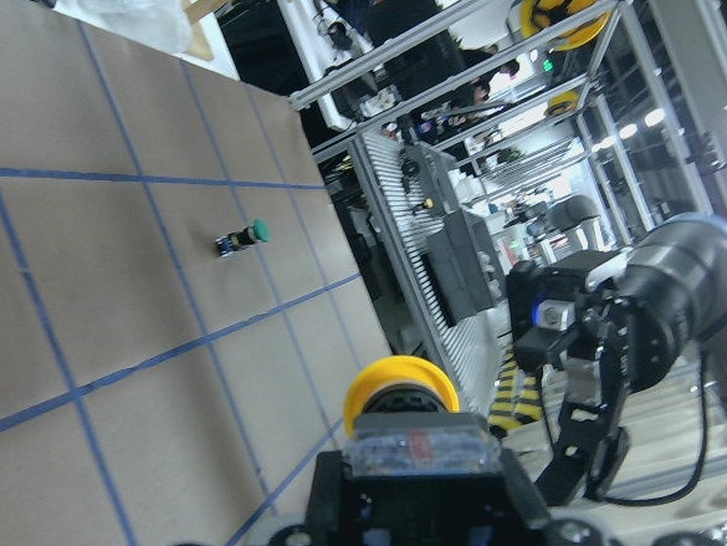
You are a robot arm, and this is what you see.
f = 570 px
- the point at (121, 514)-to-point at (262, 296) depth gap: 43.4 centimetres
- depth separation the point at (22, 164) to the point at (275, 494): 20.7 centimetres
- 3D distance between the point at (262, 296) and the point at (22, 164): 46.1 centimetres
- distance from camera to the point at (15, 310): 56.1 centimetres
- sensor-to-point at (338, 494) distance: 13.2 centimetres
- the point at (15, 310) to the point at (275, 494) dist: 44.9 centimetres
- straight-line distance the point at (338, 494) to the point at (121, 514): 54.6 centimetres
